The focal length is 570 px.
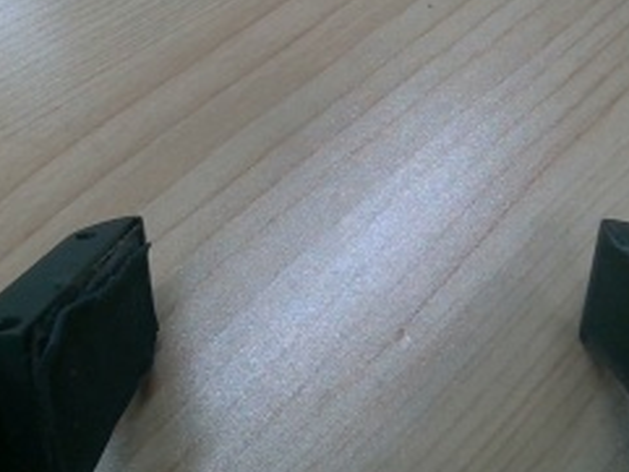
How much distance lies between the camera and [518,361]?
0.323ft

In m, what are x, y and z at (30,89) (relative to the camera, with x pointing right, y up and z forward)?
(-0.063, 0.032, 0.128)

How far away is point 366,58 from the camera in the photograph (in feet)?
0.430

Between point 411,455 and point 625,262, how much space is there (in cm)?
4.8

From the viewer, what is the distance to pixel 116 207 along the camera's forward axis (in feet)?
0.375

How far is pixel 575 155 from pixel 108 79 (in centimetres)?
10.4

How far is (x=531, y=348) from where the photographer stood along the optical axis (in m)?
0.100

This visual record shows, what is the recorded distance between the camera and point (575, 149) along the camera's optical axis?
0.119m

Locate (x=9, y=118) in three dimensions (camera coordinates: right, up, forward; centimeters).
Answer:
(-6.6, 2.5, 12.5)

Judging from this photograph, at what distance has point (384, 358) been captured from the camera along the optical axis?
9.9 centimetres

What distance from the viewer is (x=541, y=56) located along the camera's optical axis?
131 mm

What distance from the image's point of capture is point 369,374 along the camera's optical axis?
98mm

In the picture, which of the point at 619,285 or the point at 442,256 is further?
the point at 442,256

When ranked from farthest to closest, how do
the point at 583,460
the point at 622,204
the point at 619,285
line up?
the point at 622,204
the point at 583,460
the point at 619,285

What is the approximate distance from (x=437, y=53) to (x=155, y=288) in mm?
82

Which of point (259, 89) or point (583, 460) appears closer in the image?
point (583, 460)

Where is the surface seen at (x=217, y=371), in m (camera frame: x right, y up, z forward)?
(-0.017, -0.024, 0.099)

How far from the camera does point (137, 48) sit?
0.134m

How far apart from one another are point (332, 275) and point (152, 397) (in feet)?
0.127

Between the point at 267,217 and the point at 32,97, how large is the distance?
0.061 meters

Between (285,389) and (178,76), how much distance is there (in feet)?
0.245

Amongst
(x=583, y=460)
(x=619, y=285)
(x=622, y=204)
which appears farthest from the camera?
(x=622, y=204)

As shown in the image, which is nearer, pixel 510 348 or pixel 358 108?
pixel 510 348
